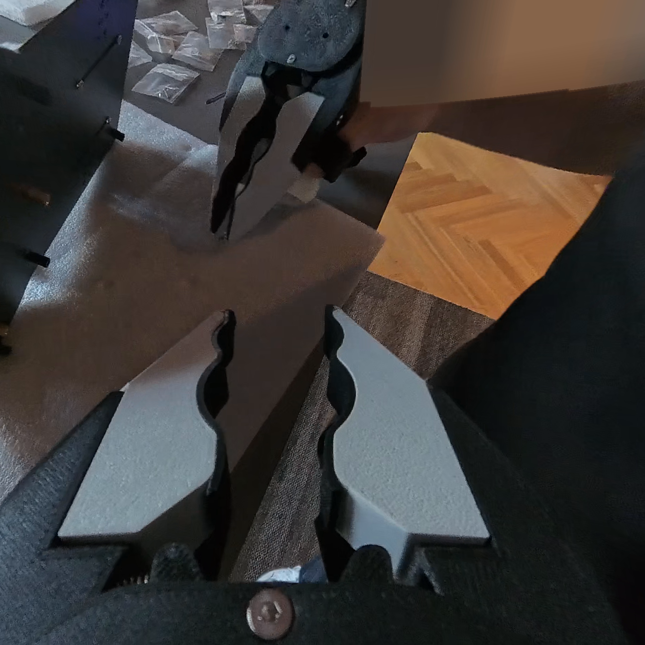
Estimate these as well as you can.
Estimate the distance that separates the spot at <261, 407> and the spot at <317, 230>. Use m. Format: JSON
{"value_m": 0.150}

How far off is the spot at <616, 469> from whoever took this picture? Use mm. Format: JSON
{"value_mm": 154}

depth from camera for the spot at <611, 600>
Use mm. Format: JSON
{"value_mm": 144}

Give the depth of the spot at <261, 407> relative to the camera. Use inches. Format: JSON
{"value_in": 8.3}

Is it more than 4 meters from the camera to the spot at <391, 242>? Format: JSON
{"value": false}

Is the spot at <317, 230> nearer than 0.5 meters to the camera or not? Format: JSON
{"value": true}

